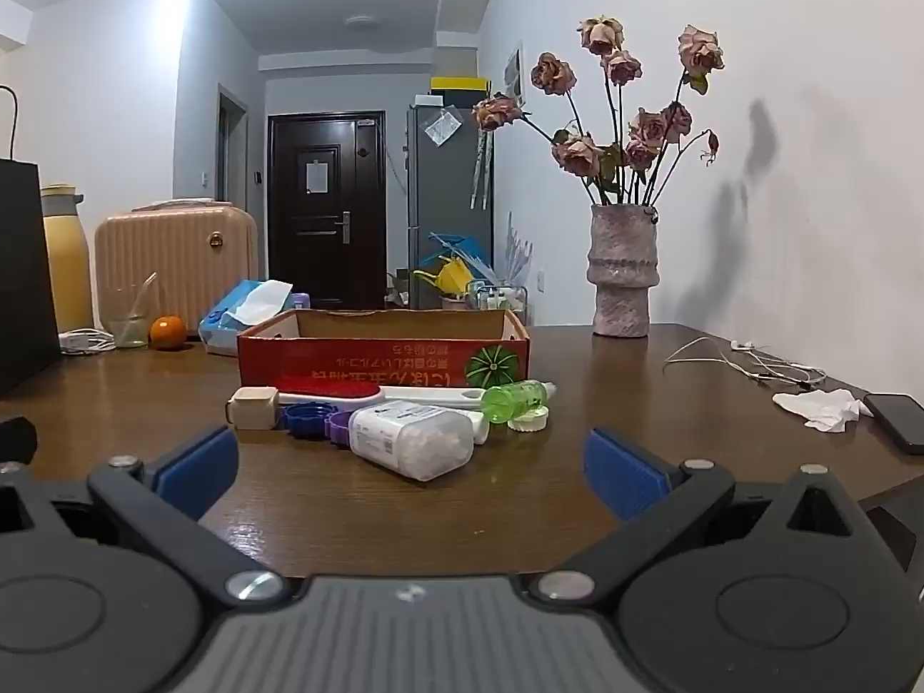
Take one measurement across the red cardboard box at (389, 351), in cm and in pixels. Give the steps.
Physical span ≈ 32.5 cm
Opposite edges: (237, 353), (529, 351)
Span in pixels = √((529 − 237)² + (353 − 351)²) = 292 px
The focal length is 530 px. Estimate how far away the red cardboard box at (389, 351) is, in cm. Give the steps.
Depth = focal length × physical span ÷ span in pixels = 530 × 32.5 ÷ 292 = 59.0 cm
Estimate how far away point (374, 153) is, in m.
5.15
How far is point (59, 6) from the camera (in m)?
2.71
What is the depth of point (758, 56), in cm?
68.3
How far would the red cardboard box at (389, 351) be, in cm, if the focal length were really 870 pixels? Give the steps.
Depth = focal length × physical span ÷ span in pixels = 870 × 32.5 ÷ 292 = 96.8 cm
